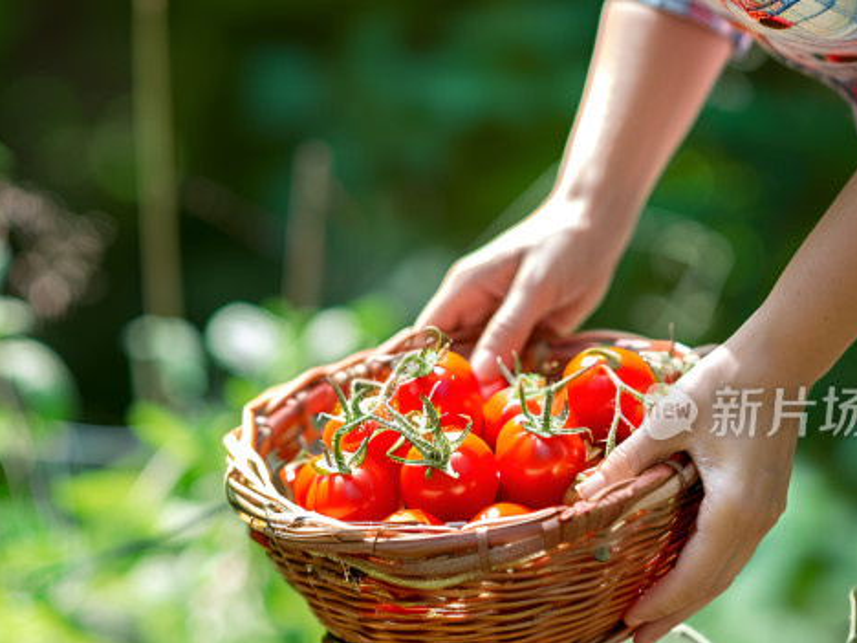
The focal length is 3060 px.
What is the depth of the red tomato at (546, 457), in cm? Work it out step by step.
Opposite edges: (523, 414), (523, 505)
True size ~ 4.9 cm
Apparent size = 505 - 414 = 91 px
Depth = focal length * true size / apparent size = 3060 * 4.9 / 91 = 164.8 cm
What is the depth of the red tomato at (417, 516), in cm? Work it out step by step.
Opposite edges: (384, 520), (443, 524)
True size ~ 3.1 cm
Apparent size = sqrt((443 - 384)**2 + (524 - 520)**2) = 59 px
Depth = focal length * true size / apparent size = 3060 * 3.1 / 59 = 160.8 cm
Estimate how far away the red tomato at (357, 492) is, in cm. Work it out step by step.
Opposite edges: (307, 491), (397, 492)
True size ~ 4.8 cm
Apparent size = sqrt((397 - 307)**2 + (492 - 491)**2) = 90 px
Depth = focal length * true size / apparent size = 3060 * 4.8 / 90 = 163.2 cm
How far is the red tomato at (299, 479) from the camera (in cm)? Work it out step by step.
Opposite edges: (312, 456), (296, 505)
True size ~ 2.8 cm
Apparent size = sqrt((312 - 296)**2 + (505 - 456)**2) = 52 px
Depth = focal length * true size / apparent size = 3060 * 2.8 / 52 = 164.8 cm
